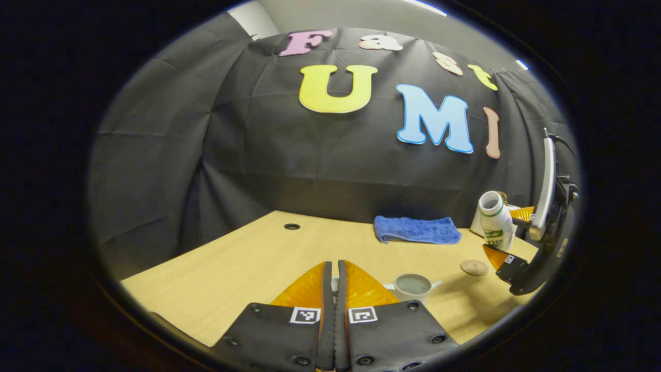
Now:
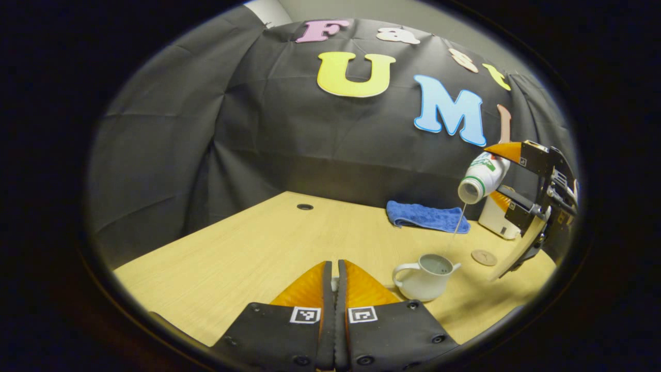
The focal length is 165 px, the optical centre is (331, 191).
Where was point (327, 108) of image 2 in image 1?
[311, 125]
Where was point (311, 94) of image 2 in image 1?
[294, 111]
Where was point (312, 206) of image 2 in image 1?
[299, 226]
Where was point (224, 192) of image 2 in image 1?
[215, 213]
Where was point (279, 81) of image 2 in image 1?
[262, 99]
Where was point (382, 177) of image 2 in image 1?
[368, 193]
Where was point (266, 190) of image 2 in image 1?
[255, 210]
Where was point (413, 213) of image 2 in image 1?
[400, 227]
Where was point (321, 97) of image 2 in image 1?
[304, 115]
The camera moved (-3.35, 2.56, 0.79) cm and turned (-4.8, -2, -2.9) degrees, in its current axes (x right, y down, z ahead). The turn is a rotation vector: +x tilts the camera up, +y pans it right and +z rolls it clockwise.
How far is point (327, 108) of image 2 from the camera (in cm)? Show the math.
In image 1: (311, 125)
Lens distortion: too large to triangulate
Depth by eye: about 60.6 cm
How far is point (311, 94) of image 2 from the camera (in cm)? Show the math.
In image 1: (294, 111)
Lens distortion: too large to triangulate
Depth by eye: about 59.3 cm
